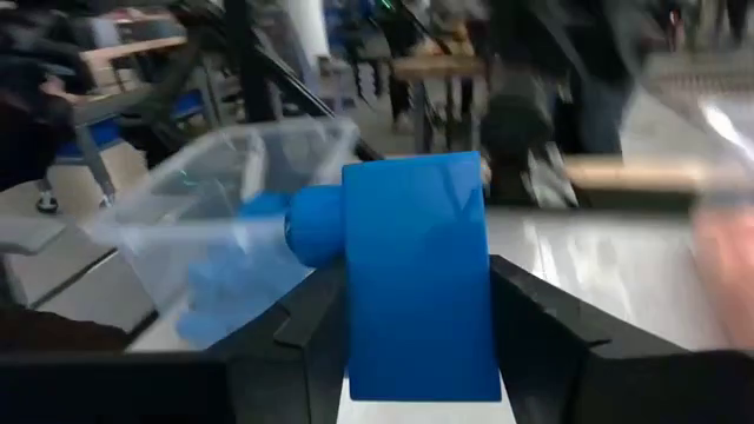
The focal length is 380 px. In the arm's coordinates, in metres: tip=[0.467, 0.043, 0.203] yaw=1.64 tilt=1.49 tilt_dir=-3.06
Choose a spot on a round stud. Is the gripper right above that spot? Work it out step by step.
Round stud: pixel (310, 226)
Where the gripper would land: (412, 276)
Offset right in the picture: about -0.027 m
Offset up in the picture: about 0.003 m
Picture right, in the arm's axes = (cos(yaw), sin(yaw)) = (cos(1.64), sin(1.64)) = (-0.069, 0.998)
Picture up, in the arm's axes = (-sin(yaw), cos(yaw)) = (-0.998, -0.069)
Move = offset right * picture right + offset up * picture up = -0.027 * (-0.069, 0.998) + 0.003 * (-0.998, -0.069) = (-0.001, -0.027) m
Target = tip + move = (0.467, 0.043) + (-0.001, -0.027) = (0.466, 0.016) m
Length of the move = sqrt((-0.001)^2 + (-0.027)^2) = 0.027 m
Lined up (within 0.02 m)? 0.027 >= 0.02, so no
